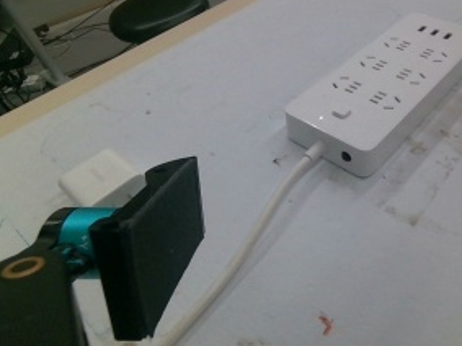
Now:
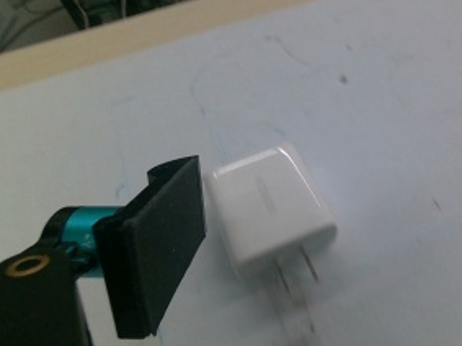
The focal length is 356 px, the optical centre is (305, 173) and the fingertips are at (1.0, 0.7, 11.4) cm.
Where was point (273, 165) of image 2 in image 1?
[101, 160]
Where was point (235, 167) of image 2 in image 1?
[76, 169]
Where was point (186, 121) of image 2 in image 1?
[43, 170]
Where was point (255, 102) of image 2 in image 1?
[90, 142]
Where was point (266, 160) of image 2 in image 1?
[96, 159]
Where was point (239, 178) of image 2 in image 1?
[80, 175]
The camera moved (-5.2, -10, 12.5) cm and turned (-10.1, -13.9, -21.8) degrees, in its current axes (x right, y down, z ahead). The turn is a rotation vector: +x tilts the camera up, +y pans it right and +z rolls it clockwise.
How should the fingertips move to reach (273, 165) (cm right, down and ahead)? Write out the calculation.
Match in image 1: (101, 160)
Lens distortion: small
Without the rotation = (101, 160) rotated by (10.1, 13.9, 21.8) degrees = (226, 46)
Disparity in y = 46 − 165 = -119 px
Pixels from centre = 46 − 173 = -127 px
Depth = (focal length × move down − pixels from centre × move ahead) / disparity = (356 × (-10) − (-127) × 12.5) / (-119) = (-3560 − (-1587.5)) / (-119) = -1972.5 / (-119) = 16.6 cm
Right of the camera = (x − centre x) × depth / focal length = (273 − 305) × 16.6 / 356 = -1.5 cm
Down from the camera = (y − centre y) × depth / focal length = (165 − 173) × 16.6 / 356 = -0.4 cm
Offset = (right, down, depth) − fingertips = (-1.5, -0.4, 16.6) − (1.0, 0.7, 11.4) = (-2.5, -1.1, 5.2) cm
Between the fingers? no
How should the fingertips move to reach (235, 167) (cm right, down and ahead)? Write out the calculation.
Match in image 1: (76, 169)
Lens distortion: small
Without the rotation = (76, 169) rotated by (10.1, 13.9, 21.8) degrees = (203, 47)
Disparity in y = 47 − 167 = -120 px
Pixels from centre = 47 − 173 = -126 px
Depth = (focal length × move down − pixels from centre × move ahead) / disparity = (356 × (-10) − (-126) × 12.5) / (-120) = (-3560 − (-1575)) / (-120) = -1985 / (-120) = 16.5 cm
Right of the camera = (x − centre x) × depth / focal length = (235 − 305) × 16.5 / 356 = -3.2 cm
Down from the camera = (y − centre y) × depth / focal length = (167 − 173) × 16.5 / 356 = -0.3 cm
Offset = (right, down, depth) − fingertips = (-3.2, -0.3, 16.5) − (1.0, 0.7, 11.4) = (-4.2, -1.0, 5.1) cm
Between the fingers? no
